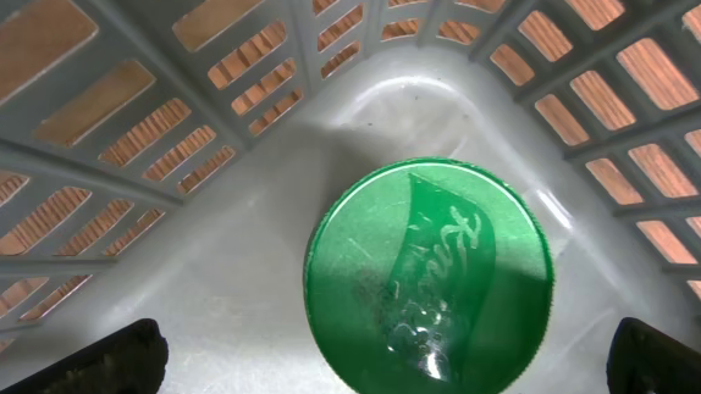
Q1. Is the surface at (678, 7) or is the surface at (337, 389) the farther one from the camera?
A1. surface at (337, 389)

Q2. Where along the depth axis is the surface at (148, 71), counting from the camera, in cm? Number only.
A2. 9.2

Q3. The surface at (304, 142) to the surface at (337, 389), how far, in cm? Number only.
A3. 11.3

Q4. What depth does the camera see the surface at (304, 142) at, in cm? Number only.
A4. 18.0

